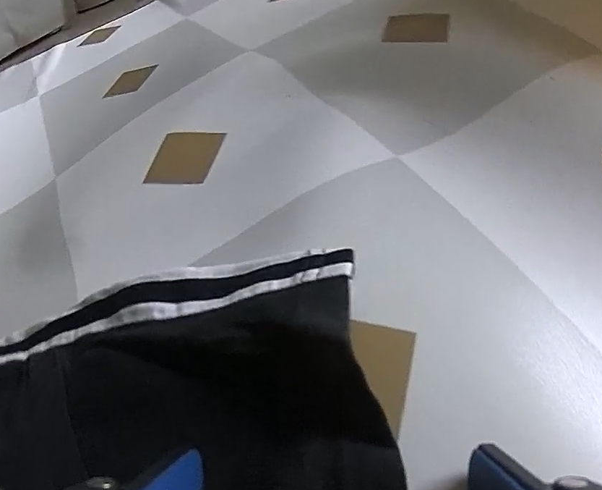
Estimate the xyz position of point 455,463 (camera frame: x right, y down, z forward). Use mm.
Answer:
(48, 67, 154)

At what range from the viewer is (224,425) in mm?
163

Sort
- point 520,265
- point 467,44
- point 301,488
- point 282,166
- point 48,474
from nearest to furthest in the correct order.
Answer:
point 301,488
point 48,474
point 520,265
point 282,166
point 467,44

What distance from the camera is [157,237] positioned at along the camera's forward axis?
273mm

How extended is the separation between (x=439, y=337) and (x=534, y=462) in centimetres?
5.7

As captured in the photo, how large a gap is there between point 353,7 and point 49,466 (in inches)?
14.59

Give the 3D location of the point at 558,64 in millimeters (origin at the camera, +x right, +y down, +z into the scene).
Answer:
(153, -116, 291)

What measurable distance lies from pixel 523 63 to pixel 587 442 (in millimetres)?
231

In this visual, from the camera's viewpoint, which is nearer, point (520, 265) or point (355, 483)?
point (355, 483)

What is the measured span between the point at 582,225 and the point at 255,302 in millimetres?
144

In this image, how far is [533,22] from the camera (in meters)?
0.33

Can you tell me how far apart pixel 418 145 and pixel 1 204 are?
0.31 meters

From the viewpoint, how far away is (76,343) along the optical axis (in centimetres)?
21.0

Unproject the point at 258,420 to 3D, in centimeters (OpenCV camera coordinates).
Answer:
(-1.4, 5.4, 16.1)

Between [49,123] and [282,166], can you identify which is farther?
[49,123]

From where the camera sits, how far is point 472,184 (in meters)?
0.24

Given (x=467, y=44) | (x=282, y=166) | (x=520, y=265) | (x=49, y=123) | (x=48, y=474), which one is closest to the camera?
(x=48, y=474)

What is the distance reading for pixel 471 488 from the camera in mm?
134

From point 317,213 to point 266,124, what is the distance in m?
0.10

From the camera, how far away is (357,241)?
0.747 feet

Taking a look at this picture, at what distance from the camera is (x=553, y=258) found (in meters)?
0.20

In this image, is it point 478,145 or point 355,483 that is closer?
point 355,483

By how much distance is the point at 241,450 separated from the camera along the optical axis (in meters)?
0.15
